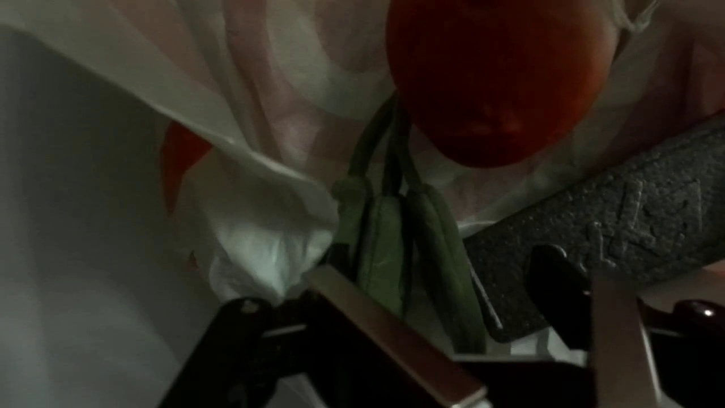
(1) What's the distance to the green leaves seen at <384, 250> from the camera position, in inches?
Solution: Measured from the camera, the green leaves seen at <384, 250> is 6.5 inches away.
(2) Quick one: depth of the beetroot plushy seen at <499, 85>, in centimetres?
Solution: Seen from the camera, the beetroot plushy seen at <499, 85> lies at a depth of 12.5 centimetres.
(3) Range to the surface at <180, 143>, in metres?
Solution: The distance between the lens and the surface at <180, 143> is 0.174 metres.
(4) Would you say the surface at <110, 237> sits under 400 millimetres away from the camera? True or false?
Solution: True.
